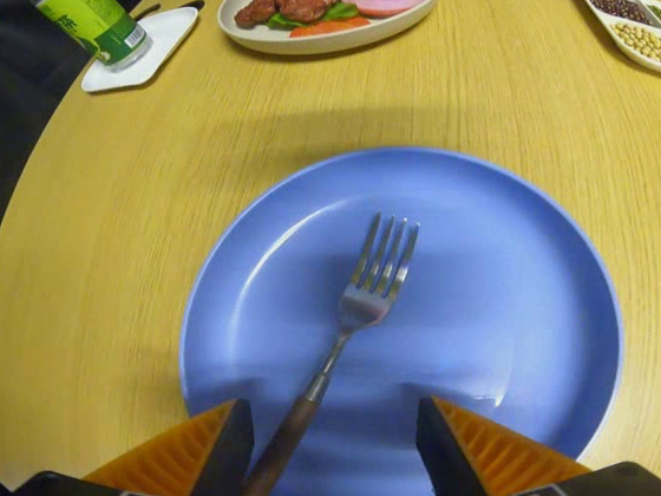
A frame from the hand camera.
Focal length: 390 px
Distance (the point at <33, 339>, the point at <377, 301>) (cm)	27.8
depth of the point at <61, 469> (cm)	19.4
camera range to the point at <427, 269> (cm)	18.0
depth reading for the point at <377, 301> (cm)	17.6
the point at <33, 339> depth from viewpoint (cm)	24.0
